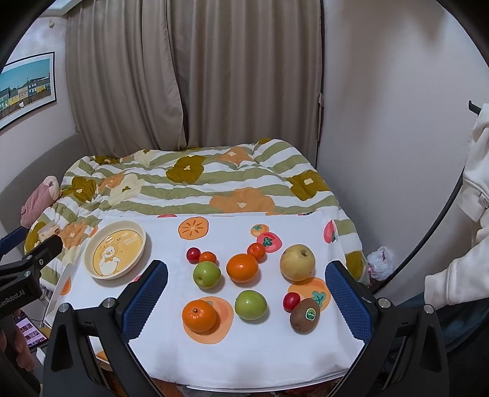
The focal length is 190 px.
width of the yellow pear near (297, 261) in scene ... 6.9 cm
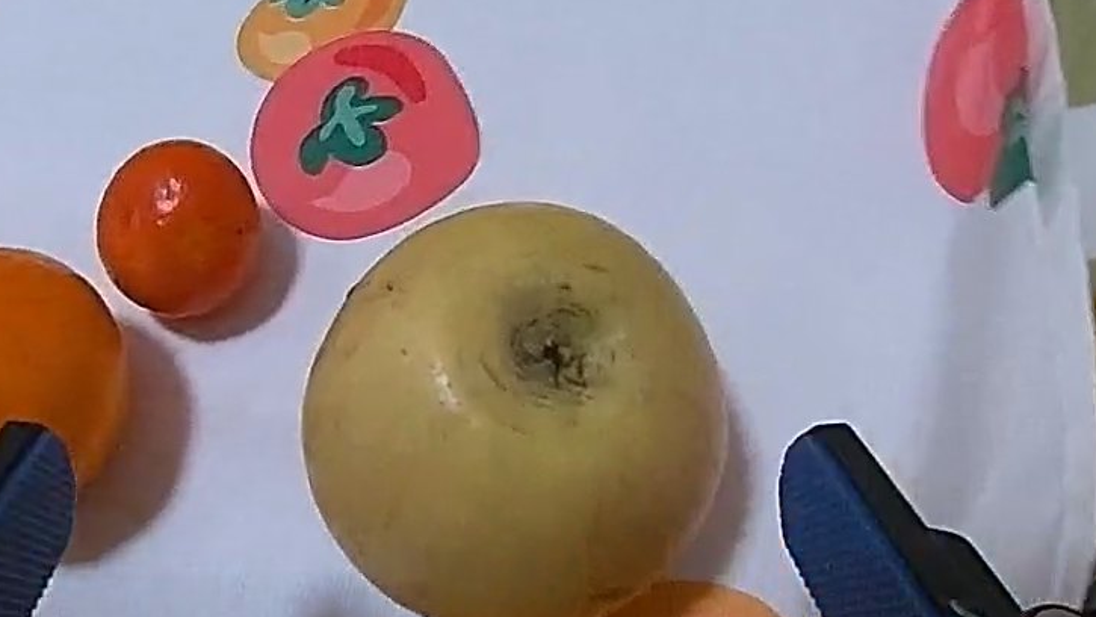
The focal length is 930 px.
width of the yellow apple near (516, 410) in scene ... 6.6 cm
